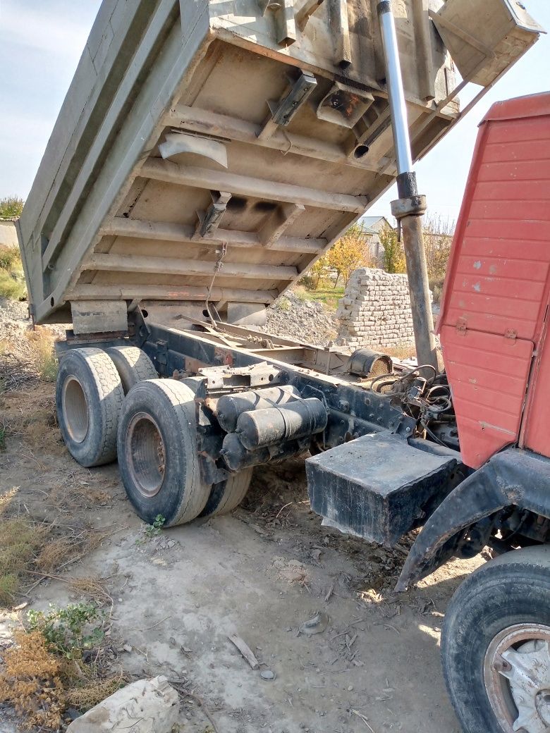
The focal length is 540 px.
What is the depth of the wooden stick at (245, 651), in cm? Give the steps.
Edge pixels: (231, 634), (257, 667)
Real span ≈ 22.2 cm
Span in the image = √((257 − 231)² + (667 − 634)²) = 42 px
Depth = focal length × real span ÷ span in the image = 540 × 22.2 ÷ 42 = 285.4 cm
